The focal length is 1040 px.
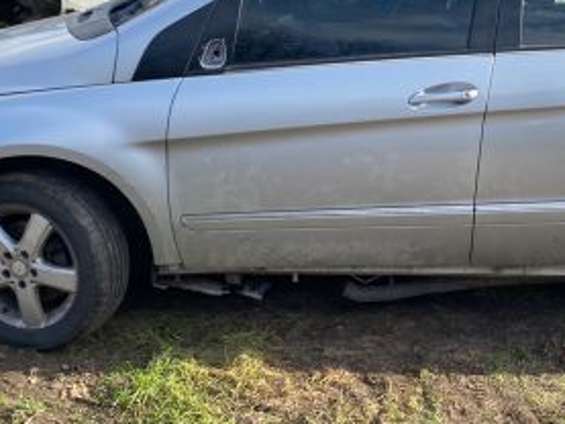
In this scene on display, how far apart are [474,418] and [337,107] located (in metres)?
1.22

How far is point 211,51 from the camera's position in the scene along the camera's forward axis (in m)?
3.90

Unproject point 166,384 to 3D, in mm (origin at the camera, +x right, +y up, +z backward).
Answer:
(-410, -615, -3823)

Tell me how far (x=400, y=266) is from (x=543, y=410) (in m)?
0.77

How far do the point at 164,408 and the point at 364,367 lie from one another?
2.64 ft

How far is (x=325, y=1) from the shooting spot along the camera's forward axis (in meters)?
3.92

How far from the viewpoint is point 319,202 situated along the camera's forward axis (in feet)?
12.8

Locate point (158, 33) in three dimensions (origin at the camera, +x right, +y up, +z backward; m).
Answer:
(-0.46, 0.67, -3.95)

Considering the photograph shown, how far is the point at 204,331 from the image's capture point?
14.2 ft

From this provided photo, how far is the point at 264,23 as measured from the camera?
12.8ft

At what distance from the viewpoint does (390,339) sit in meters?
4.28

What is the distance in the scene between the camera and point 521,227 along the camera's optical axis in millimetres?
3879

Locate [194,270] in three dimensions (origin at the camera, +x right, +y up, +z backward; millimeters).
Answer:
(-333, -223, -4093)

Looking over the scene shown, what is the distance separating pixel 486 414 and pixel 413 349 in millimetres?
569

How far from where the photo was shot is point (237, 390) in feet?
12.6

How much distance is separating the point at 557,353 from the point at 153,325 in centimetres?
165

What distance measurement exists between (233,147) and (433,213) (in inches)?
30.8

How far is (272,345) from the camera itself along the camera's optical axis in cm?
420
